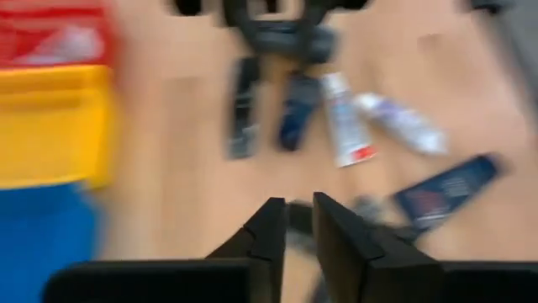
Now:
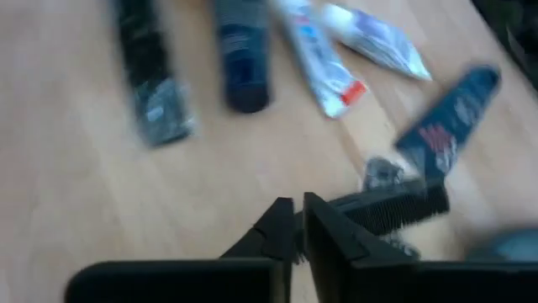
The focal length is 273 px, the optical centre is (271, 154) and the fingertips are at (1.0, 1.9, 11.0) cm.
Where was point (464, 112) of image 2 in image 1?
[459, 187]
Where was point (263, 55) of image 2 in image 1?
[303, 120]
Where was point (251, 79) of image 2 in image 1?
[290, 133]
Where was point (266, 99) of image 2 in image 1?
[294, 147]
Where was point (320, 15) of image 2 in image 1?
[356, 98]
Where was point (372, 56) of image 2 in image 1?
[387, 132]
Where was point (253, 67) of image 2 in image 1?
[294, 126]
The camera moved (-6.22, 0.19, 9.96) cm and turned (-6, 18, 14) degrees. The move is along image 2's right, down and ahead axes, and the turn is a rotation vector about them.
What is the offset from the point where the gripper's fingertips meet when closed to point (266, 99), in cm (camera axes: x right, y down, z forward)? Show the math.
Same point in image 1: (294, 147)
Lens distortion: small
Without the rotation = (294, 147) rotated by (6, -18, -14) degrees = (202, 123)
Disparity in x = 202 - 266 = -64 px
Pixels from centre = 202 - 271 = -69 px
Depth = (focal length * move right - pixels from centre * move ahead) / disparity = (273 * (-6.22) - (-69) * 9.96) / (-64) = (-1698.06 - (-687.24)) / (-64) = -1010.82 / (-64) = 15.8 cm
Right of the camera = (x - centre x) * depth / focal length = (266 - 271) * 15.8 / 273 = -0.3 cm
Down from the camera = (y - centre y) * depth / focal length = (99 - 154) * 15.8 / 273 = -3.2 cm
From the fingertips = (right, down, depth) - fingertips = (-0.3, -3.2, 15.8) - (1.0, 1.9, 11.0) = (-1.3, -5.1, 4.8) cm
Between the fingers? no
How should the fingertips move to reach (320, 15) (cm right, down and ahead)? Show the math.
Same point in image 1: (356, 98)
Lens distortion: small
Without the rotation = (356, 98) rotated by (6, -18, -14) degrees = (250, 62)
Disparity in x = 250 - 320 = -70 px
Pixels from centre = 250 - 271 = -21 px
Depth = (focal length * move right - pixels from centre * move ahead) / disparity = (273 * (-6.22) - (-21) * 9.96) / (-70) = (-1698.06 - (-209.16)) / (-70) = -1488.9 / (-70) = 21.3 cm
Right of the camera = (x - centre x) * depth / focal length = (320 - 271) * 21.3 / 273 = 3.8 cm
Down from the camera = (y - centre y) * depth / focal length = (15 - 154) * 21.3 / 273 = -10.8 cm
From the fingertips = (right, down, depth) - fingertips = (3.8, -10.8, 21.3) - (1.0, 1.9, 11.0) = (2.8, -12.7, 10.3) cm
Between the fingers? no
